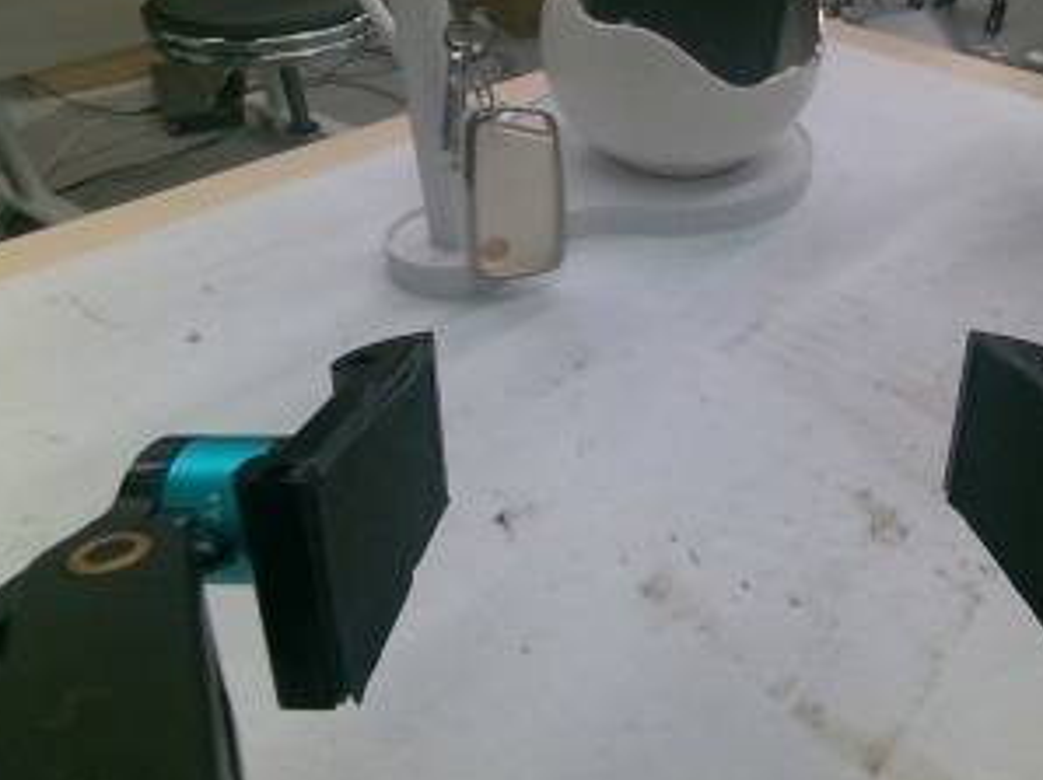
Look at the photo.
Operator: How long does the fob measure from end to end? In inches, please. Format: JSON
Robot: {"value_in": 2.4}
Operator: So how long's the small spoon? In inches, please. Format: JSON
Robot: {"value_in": null}
